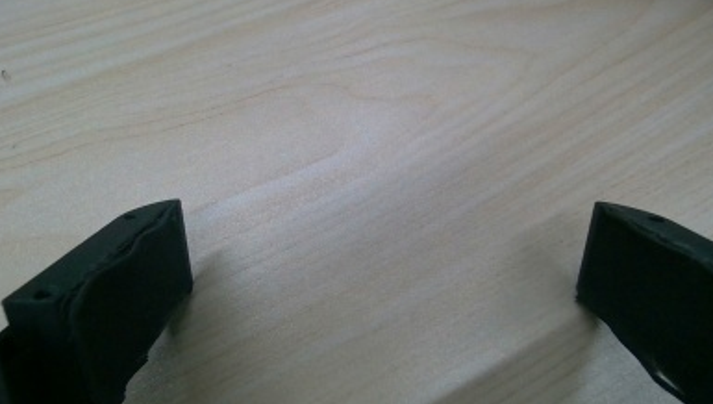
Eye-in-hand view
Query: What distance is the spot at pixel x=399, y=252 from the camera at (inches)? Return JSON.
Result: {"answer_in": 4.0}
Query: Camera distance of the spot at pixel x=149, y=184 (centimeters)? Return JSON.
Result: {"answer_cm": 10.8}
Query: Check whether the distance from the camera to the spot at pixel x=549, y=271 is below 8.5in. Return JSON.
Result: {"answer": true}
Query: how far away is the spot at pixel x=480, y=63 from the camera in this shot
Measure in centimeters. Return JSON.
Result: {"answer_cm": 12.8}
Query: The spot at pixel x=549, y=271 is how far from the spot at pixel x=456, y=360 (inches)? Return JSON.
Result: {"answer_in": 1.3}
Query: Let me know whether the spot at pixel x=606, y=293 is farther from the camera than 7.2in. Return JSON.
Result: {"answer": false}
